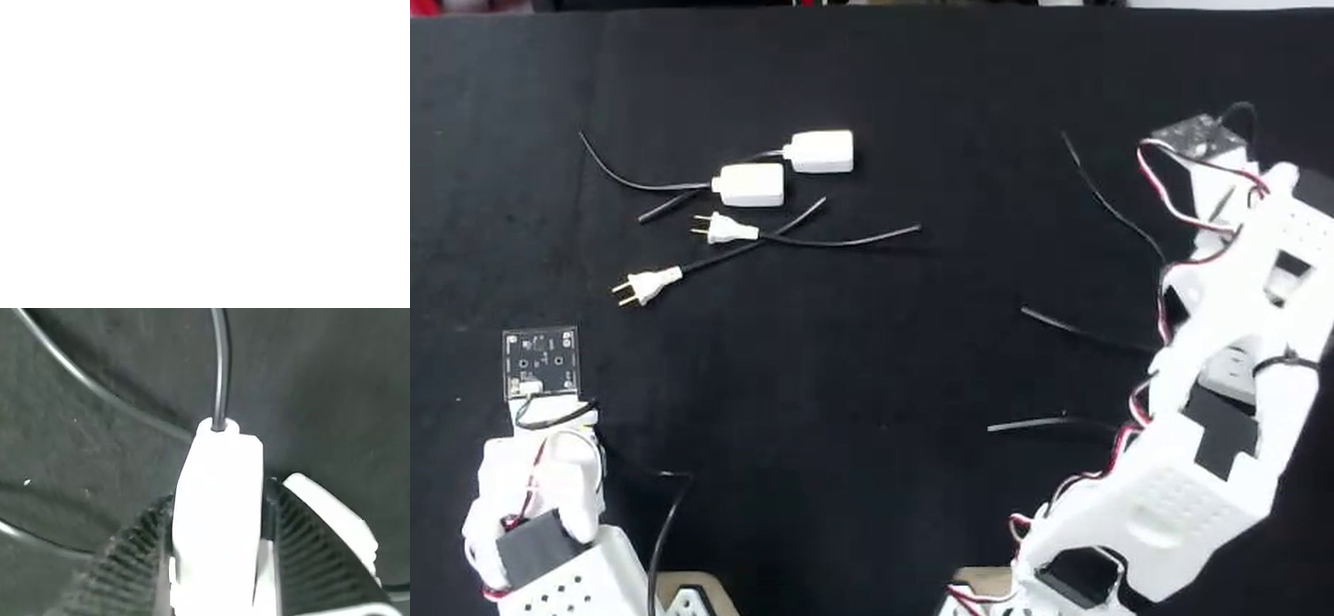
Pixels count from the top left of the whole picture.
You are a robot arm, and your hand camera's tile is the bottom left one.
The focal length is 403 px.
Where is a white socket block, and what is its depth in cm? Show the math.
Location: (217, 529)
Opposite edges: (172, 521), (260, 525)
Size in the image = sqrt((260 - 172)^2 + (525 - 521)^2) = 88 px
Actual size: about 2.4 cm
Distance from the camera = focal length * actual size / size in the image = 403 * 2.4 / 88 = 11.0 cm
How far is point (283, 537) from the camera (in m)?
0.105
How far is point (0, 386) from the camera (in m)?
0.160
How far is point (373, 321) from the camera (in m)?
0.157
